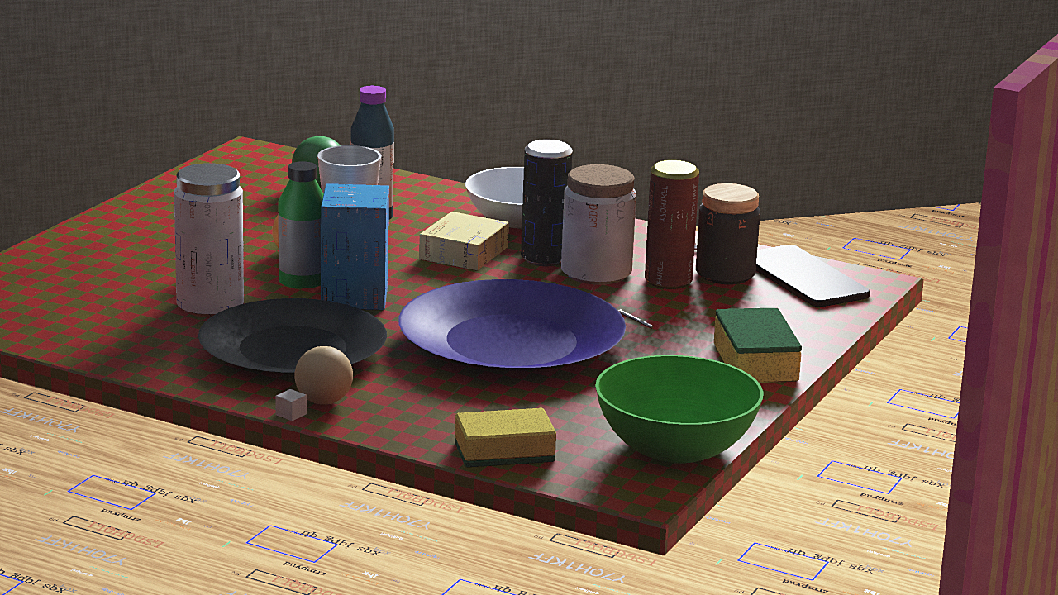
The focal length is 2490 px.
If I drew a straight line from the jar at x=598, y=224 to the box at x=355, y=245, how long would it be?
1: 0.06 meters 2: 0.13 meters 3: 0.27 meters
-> 3
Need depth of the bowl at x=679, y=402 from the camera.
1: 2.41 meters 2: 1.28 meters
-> 1
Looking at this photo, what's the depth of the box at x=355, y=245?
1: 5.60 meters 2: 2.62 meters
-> 2
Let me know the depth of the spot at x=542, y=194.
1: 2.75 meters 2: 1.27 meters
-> 1
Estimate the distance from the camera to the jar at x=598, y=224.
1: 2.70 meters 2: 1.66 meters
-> 1
